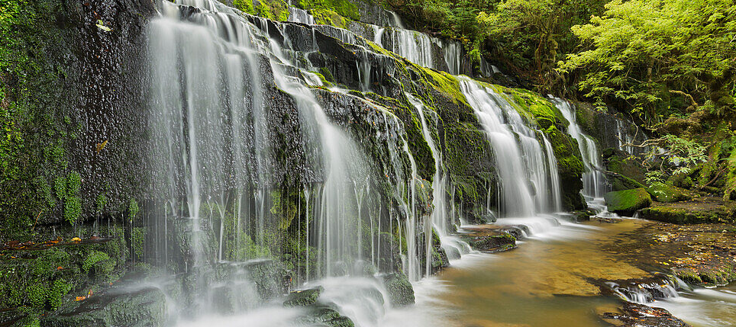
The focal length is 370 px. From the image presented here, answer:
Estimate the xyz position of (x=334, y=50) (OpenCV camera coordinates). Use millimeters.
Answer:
(-683, -2386, 7792)

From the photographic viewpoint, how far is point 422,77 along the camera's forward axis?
922cm

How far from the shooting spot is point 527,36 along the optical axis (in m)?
19.4

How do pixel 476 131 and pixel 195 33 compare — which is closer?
pixel 195 33

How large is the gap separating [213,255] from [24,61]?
2.48 meters

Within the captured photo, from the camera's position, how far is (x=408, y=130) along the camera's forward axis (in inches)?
254

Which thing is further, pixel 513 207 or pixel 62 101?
pixel 513 207

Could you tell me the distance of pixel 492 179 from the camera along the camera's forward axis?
9395 mm

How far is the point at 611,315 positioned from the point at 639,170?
14.5 metres

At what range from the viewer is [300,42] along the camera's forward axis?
799 cm

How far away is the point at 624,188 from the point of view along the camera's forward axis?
42.4 ft

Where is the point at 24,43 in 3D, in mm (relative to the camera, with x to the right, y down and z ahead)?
(-3107, -1089, 3500)

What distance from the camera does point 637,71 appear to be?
20130mm

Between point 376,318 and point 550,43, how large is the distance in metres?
19.0

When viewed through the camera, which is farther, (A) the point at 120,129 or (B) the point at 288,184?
(B) the point at 288,184

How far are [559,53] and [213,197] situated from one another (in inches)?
825

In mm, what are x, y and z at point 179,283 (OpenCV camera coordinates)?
(-1816, 1171, 3645)

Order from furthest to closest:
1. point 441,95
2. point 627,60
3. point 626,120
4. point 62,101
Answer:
point 626,120, point 627,60, point 441,95, point 62,101

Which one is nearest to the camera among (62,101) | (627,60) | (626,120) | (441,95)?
(62,101)

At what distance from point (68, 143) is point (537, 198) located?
34.2ft

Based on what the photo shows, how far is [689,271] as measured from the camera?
516 centimetres

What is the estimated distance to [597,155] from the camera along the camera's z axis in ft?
49.9

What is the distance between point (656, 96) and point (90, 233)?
2196 cm
